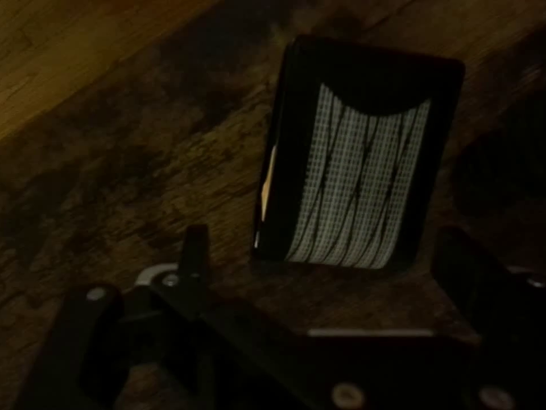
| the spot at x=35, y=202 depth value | 220 millimetres |
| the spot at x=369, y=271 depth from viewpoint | 260 millimetres |
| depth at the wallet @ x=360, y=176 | 208 millimetres |
